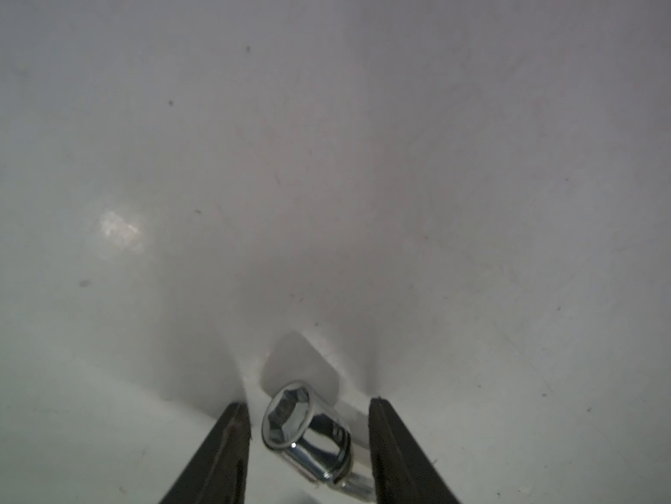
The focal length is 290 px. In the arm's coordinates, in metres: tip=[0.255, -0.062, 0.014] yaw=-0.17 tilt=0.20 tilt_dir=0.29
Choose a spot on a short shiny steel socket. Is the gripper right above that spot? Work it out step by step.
Short shiny steel socket: pixel (305, 432)
Spot straight below the gripper: (297, 410)
Offset right in the image ≈ 0.000 m
Offset up in the image ≈ 0.003 m
Image right, in the arm's axes = (cos(yaw), sin(yaw)) = (cos(-0.17), sin(-0.17)) = (0.986, -0.169)
Image up, in the arm's axes = (-sin(yaw), cos(yaw)) = (0.169, 0.986)
Move = offset right * image right + offset up * image up = 0.000 * (0.986, -0.169) + 0.003 * (0.169, 0.986) = (0.001, 0.003) m
Goal = tip + move = (0.255, -0.062) + (0.001, 0.003) = (0.256, -0.059) m
Length of the move = sqrt(0.001^2 + 0.003^2) = 0.003 m
Lined up (within 0.02 m)? 0.003 < 0.02, so yes
